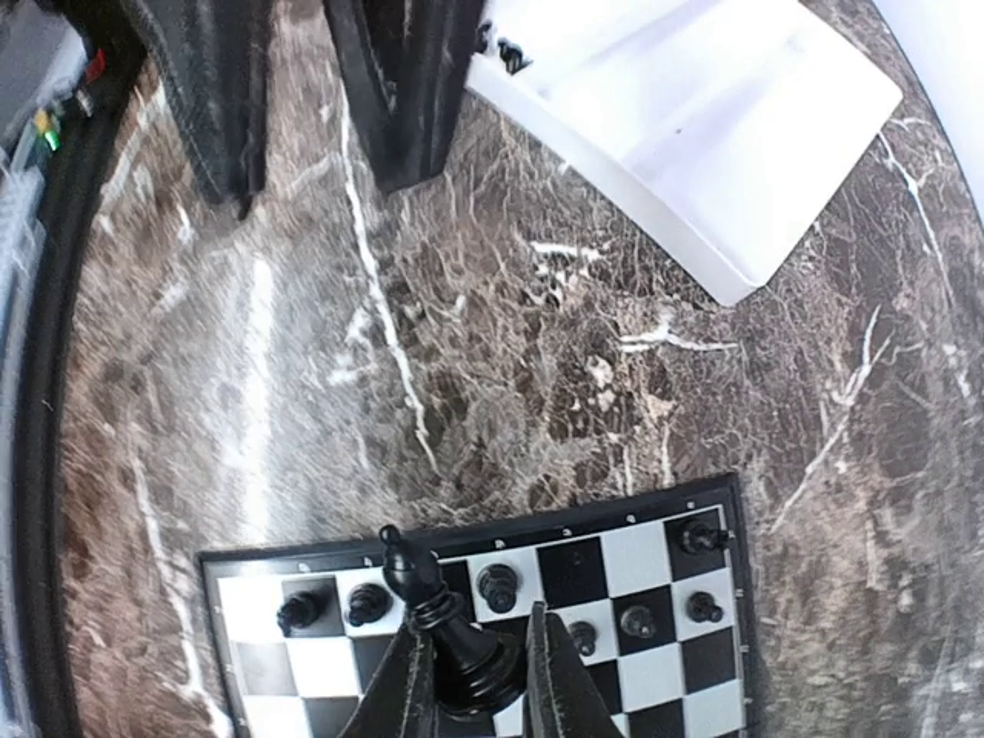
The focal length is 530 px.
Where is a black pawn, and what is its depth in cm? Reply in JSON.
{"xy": [497, 580], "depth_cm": 22.7}
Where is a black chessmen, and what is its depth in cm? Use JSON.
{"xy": [302, 608], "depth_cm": 21.8}
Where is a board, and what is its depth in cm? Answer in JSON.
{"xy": [595, 560], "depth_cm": 23.3}
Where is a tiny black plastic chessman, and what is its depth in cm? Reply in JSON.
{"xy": [698, 538], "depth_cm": 23.2}
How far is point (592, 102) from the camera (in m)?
0.306
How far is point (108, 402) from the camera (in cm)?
26.7
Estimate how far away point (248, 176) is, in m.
0.061
